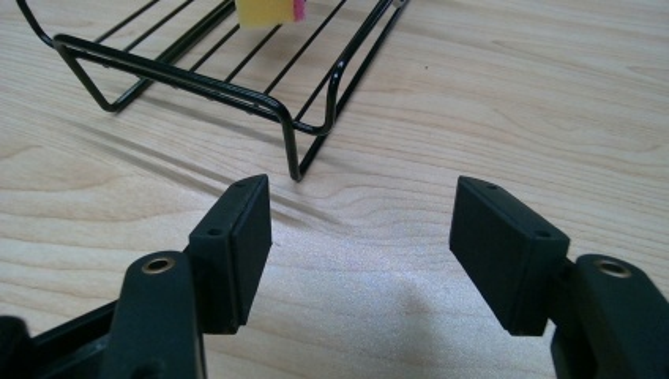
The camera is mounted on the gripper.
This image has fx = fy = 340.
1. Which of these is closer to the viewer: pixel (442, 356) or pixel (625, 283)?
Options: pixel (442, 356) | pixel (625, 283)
pixel (625, 283)
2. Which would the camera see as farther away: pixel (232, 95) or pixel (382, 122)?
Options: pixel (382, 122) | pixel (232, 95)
pixel (382, 122)
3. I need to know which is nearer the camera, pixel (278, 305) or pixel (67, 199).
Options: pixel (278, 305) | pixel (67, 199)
pixel (278, 305)
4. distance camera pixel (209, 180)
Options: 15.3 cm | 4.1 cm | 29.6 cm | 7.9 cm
15.3 cm
